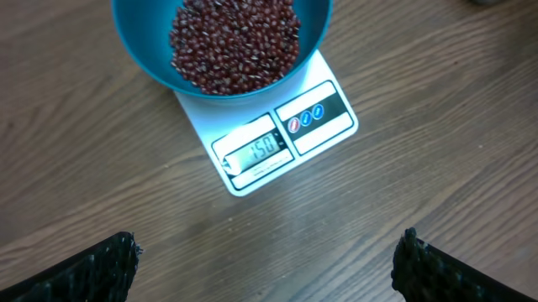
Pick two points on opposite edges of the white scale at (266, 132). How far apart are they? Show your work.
Actual size ≈ 15.2 cm
Edges: (204, 147), (334, 77)
Size in pixels = √((334 - 204)² + (147 - 77)²) = 148 px
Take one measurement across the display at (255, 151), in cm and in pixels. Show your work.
Actual size ≈ 5.4 cm
Edges: (229, 166), (276, 140)
Size in pixels = √((276 - 229)² + (166 - 140)²) = 54 px
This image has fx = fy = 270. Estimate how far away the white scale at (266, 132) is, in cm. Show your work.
Depth = focal length · actual size / size in pixels = 270 · 15.2 / 148 = 27.7 cm
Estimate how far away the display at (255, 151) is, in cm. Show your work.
Depth = focal length · actual size / size in pixels = 270 · 5.4 / 54 = 27.0 cm
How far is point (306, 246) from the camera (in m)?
0.284
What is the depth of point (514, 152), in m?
0.301
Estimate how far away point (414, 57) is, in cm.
31.2
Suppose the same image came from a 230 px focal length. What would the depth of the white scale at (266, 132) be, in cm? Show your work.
Depth = focal length · actual size / size in pixels = 230 · 15.2 / 148 = 23.6 cm
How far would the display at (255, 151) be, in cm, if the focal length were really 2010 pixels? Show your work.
Depth = focal length · actual size / size in pixels = 2010 · 5.4 / 54 = 201.0 cm
